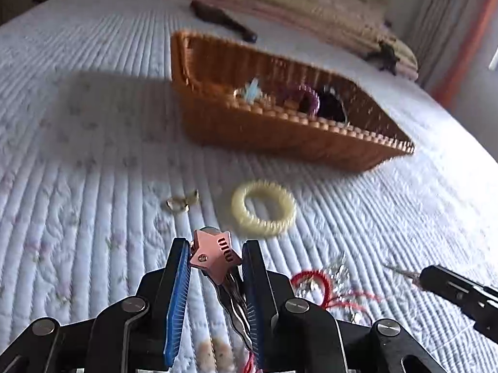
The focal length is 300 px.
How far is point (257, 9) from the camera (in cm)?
106.7
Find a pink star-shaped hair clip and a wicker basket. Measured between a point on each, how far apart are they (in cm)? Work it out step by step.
Pink star-shaped hair clip: at (215, 256), depth ≈ 11.9 cm
Wicker basket: at (207, 65), depth ≈ 37.2 cm
Difference in the image plane ≈ 17.0 cm
Depth difference = 37.2 − 11.9 = 25.3 cm
Straight-line distance = √(difference in the image plane² + depth difference²) = √(17.0² + 25.3²) = 30.5 cm
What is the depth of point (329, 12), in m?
1.137
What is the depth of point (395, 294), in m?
0.208
